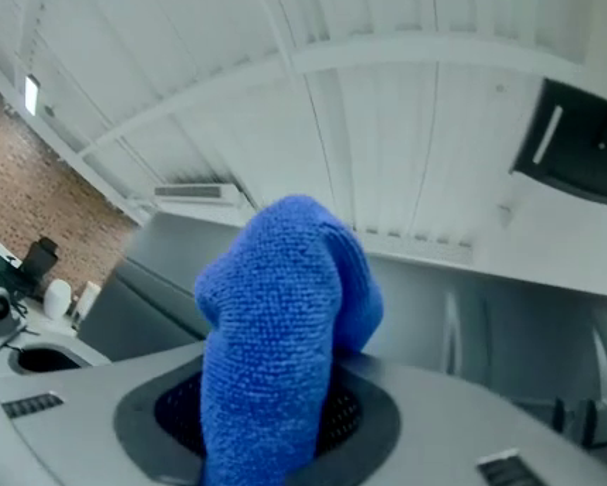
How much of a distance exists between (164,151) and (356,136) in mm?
2067

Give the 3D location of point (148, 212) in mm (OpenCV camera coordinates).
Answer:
(-2788, -532, 3174)

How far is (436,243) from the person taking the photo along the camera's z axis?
196.8cm

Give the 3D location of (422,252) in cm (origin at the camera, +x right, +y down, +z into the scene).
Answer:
(115.6, 9.7, 198.9)

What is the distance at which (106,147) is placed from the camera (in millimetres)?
1973

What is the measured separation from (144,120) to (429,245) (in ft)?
9.649

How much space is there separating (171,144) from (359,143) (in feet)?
6.123

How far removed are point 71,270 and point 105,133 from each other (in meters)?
2.407

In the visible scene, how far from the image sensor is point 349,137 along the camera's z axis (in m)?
1.308

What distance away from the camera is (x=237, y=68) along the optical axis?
0.967 metres

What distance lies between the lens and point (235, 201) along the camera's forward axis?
199.9 centimetres

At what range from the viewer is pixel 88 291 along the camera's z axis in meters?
2.476

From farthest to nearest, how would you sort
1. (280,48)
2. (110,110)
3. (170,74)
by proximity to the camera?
(110,110), (170,74), (280,48)

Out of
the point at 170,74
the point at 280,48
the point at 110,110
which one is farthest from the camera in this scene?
the point at 110,110

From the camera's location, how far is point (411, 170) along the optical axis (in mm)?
1380

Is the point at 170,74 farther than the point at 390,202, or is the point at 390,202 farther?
the point at 390,202

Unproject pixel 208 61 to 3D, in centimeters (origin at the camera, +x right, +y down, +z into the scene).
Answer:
(-56.0, -116.5, 98.5)

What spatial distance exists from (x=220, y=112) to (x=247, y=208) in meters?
1.061

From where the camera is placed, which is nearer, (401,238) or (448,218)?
(448,218)

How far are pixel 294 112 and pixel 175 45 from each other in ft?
3.063

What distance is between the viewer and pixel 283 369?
0.057 metres

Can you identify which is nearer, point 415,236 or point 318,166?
point 318,166

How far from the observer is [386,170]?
1455 mm
